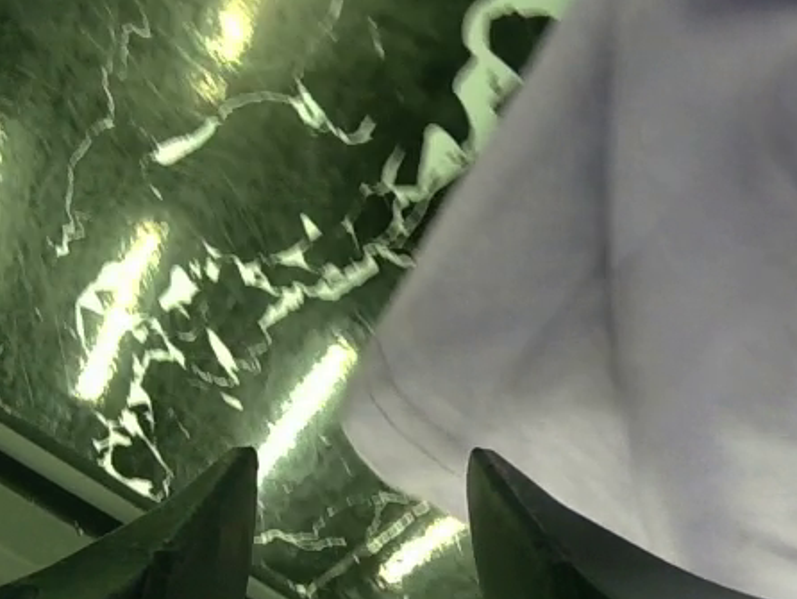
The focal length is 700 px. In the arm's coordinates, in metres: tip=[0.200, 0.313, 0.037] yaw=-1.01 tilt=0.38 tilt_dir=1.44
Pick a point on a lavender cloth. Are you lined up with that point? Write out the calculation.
Lavender cloth: at (665, 303)
Spot straight below the gripper: (377, 424)
Gap right in the picture ≈ 0.055 m
Gap up in the picture ≈ 0.034 m
Picture right, in the arm's axes = (cos(yaw), sin(yaw)) = (cos(-1.01), sin(-1.01)) = (0.532, -0.847)
Picture up, in the arm's axes = (-sin(yaw), cos(yaw)) = (0.847, 0.532)
Move = gap right × picture right + gap up × picture up = 0.055 × (0.532, -0.847) + 0.034 × (0.847, 0.532) = (0.058, -0.028) m
Goal = tip + move = (0.200, 0.313) + (0.058, -0.028) = (0.258, 0.285) m
Length of the move = √(0.058² + (-0.028)²) = 0.064 m
Lined up (within 0.02 m)? 0.064 ≥ 0.02, so no
